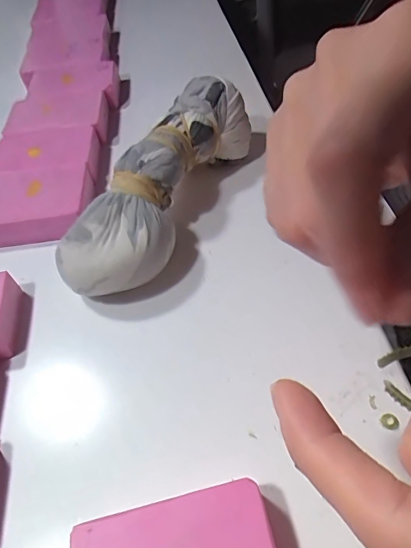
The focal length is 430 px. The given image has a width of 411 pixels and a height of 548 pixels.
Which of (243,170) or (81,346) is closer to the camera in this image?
(81,346)

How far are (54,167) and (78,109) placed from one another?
6.7 cm

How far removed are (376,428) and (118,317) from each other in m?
0.135

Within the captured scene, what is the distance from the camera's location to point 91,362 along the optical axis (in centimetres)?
21.6

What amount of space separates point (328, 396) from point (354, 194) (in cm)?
11.9

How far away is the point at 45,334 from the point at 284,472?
0.449ft

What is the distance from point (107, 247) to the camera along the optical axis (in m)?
0.215

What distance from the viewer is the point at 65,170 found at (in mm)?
286

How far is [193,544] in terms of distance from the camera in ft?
0.468

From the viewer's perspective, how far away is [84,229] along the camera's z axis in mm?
218

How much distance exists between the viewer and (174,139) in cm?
24.7

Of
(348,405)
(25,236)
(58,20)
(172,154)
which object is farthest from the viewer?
(58,20)

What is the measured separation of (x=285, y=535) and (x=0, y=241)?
0.224 m

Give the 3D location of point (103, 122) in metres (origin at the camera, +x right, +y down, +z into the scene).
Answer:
(-0.074, -0.110, 0.322)

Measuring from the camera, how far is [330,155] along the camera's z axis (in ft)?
0.325

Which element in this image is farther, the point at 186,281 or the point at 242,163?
the point at 242,163

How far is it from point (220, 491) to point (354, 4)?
7.936ft

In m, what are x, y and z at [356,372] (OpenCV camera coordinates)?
(0.069, 0.045, 0.193)

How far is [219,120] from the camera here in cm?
26.0

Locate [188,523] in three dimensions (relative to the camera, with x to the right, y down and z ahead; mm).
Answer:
(-6, 87, 147)

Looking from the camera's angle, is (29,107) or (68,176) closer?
(68,176)

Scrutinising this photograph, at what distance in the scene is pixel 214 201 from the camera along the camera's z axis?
276 mm

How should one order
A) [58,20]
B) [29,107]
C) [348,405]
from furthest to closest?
1. [58,20]
2. [29,107]
3. [348,405]
